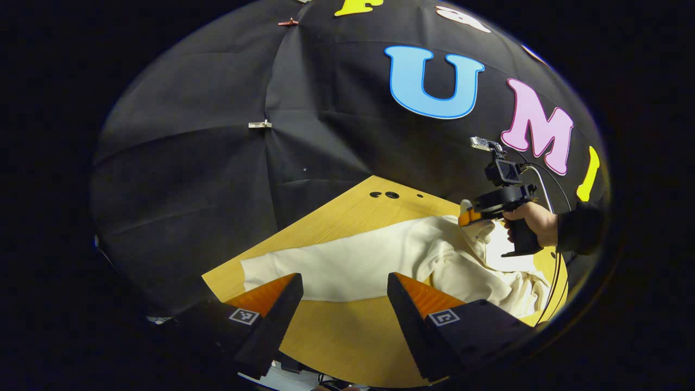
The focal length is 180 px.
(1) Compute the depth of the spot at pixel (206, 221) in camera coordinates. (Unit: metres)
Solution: 0.501m
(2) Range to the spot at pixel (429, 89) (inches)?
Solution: 16.0in
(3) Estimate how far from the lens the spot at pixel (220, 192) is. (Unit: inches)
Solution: 21.0in
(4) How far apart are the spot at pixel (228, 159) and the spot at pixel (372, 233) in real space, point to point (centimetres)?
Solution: 57.9cm
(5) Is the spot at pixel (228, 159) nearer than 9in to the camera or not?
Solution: no
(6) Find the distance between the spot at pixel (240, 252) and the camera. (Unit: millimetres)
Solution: 648mm
